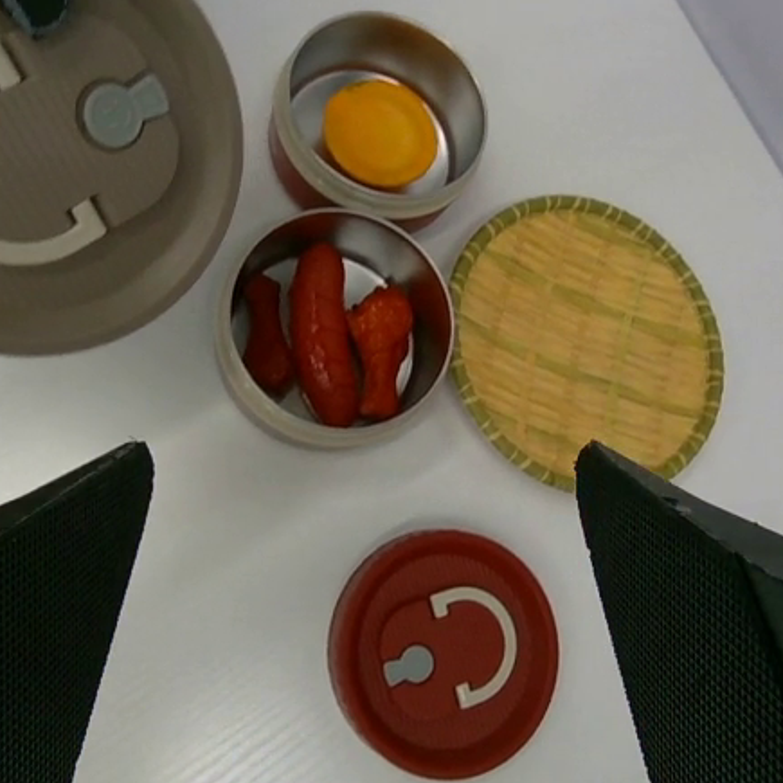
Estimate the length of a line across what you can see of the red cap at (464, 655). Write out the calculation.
Real span: about 11.5 cm
Opposite edges: (330, 655), (557, 655)
Span in the image = 557 - 330 = 227 px
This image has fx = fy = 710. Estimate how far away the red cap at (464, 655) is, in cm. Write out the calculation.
Depth = focal length * real span / span in the image = 710 * 11.5 / 227 = 36.0 cm
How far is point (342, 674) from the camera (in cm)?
32.6
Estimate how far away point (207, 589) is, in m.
0.333
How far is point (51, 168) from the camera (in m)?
0.188
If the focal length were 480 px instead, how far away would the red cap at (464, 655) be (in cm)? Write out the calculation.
Depth = focal length * real span / span in the image = 480 * 11.5 / 227 = 24.3 cm
